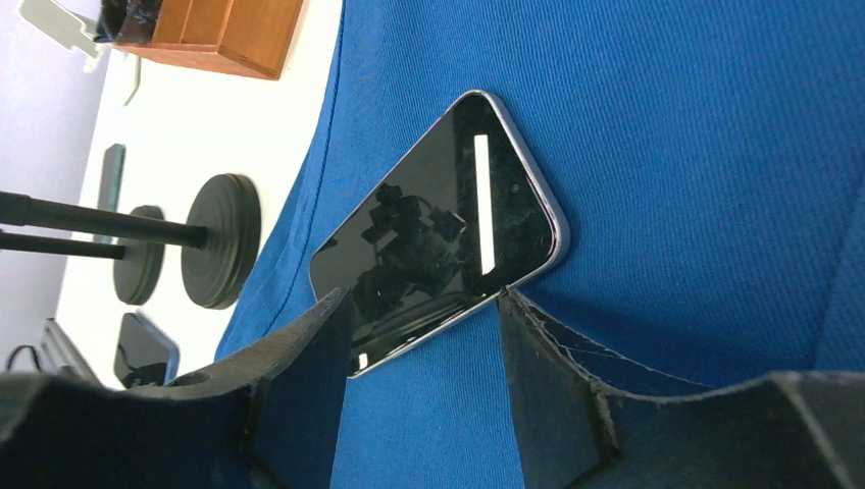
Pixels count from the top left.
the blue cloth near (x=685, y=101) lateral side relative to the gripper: right
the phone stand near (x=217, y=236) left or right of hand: left
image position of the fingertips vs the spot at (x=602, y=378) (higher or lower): higher
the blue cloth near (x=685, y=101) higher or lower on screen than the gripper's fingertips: higher
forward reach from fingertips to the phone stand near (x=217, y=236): 14 centimetres
